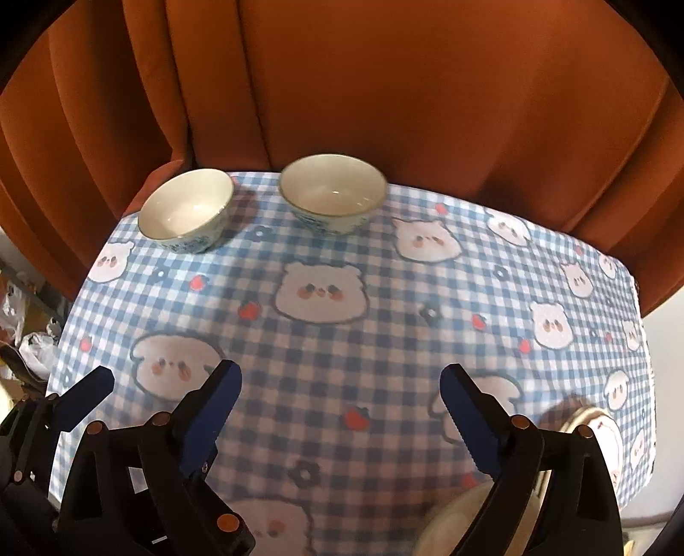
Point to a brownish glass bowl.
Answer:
(452, 521)

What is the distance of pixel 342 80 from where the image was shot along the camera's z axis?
0.235 meters

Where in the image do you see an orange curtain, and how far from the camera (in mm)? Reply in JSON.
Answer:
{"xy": [384, 86], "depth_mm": 237}

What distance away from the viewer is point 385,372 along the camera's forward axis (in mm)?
240

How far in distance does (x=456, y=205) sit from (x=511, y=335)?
214 mm

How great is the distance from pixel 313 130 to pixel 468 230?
0.265 metres

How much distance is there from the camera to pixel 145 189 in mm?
309

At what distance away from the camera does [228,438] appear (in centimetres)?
19.4

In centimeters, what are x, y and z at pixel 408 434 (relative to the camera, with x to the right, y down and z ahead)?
(6.2, 12.9, 21.1)

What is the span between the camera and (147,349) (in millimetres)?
224

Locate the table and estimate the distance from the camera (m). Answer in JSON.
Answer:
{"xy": [384, 299], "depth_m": 0.279}

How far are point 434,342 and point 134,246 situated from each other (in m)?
0.413

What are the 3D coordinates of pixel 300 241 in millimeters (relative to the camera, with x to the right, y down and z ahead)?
(-48, -63, 310)

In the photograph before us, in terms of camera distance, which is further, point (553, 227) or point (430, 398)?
point (553, 227)

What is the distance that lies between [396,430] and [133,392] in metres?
0.269

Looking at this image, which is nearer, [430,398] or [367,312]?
[430,398]

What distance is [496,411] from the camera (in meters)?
0.071

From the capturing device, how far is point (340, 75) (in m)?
0.229

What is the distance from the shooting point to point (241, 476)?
17.8 cm

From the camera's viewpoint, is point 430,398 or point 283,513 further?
point 430,398
